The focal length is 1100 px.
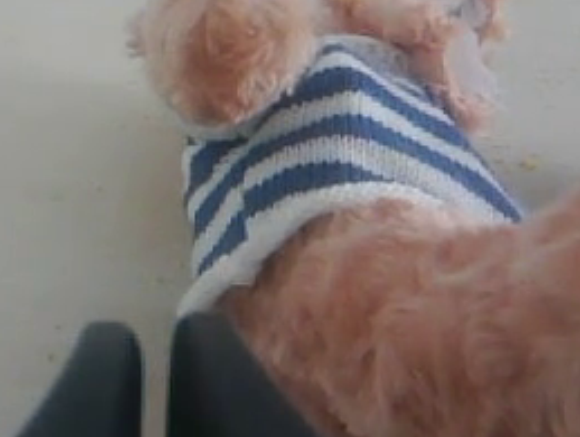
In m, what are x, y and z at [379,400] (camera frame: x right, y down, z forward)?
(0.018, 0.036, 0.229)

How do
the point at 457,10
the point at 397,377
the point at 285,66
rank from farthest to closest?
the point at 457,10 → the point at 285,66 → the point at 397,377

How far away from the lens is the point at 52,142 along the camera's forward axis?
0.438m

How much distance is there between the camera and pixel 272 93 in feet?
0.956

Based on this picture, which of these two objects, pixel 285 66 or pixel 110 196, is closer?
pixel 285 66

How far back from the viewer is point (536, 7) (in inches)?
22.87

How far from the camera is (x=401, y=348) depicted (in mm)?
226

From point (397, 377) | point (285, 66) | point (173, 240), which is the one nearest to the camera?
point (397, 377)

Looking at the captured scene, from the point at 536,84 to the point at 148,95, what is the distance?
0.586ft

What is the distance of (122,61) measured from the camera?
0.493m

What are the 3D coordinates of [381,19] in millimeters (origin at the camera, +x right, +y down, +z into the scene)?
(28, -62, 344)

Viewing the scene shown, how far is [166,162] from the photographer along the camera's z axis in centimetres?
43.8

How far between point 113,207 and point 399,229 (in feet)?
0.612

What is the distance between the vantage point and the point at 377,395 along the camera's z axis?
0.230 m

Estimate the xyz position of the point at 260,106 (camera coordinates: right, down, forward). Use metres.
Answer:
(-0.008, -0.030, 0.292)

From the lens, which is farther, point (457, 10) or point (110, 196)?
point (110, 196)

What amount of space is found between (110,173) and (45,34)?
0.110 meters

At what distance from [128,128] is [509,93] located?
175 millimetres

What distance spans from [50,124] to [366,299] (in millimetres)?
245

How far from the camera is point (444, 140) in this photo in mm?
302

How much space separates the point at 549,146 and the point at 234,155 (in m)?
0.222

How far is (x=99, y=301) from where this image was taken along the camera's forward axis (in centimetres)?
37.1
